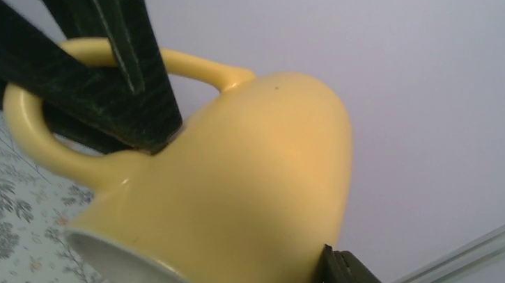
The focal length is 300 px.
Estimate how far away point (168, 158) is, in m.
0.08
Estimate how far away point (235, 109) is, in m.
0.10
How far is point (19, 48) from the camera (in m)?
0.06
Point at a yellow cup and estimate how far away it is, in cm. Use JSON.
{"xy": [235, 195], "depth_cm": 7.7}
